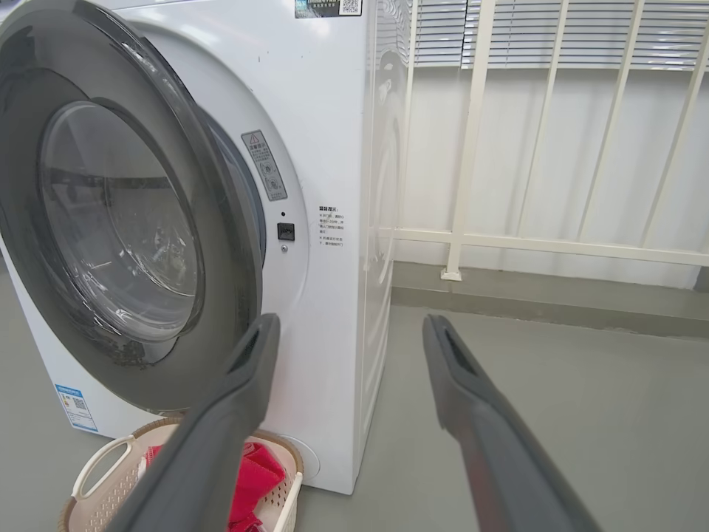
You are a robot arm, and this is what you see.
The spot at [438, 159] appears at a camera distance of 49 in.
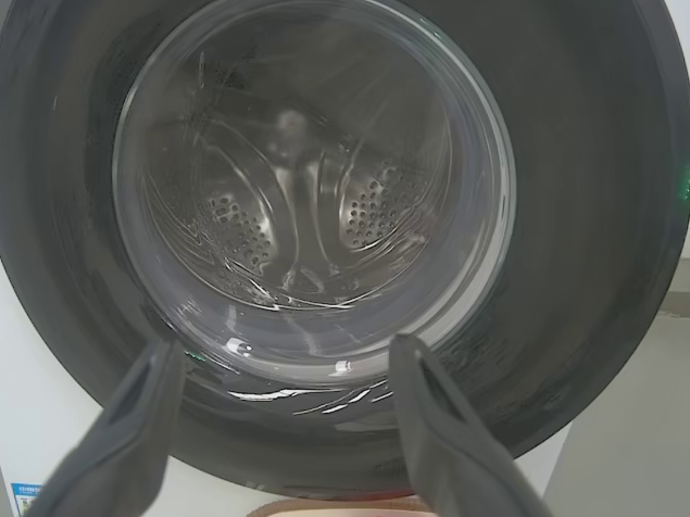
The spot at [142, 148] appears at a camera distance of 16 in.
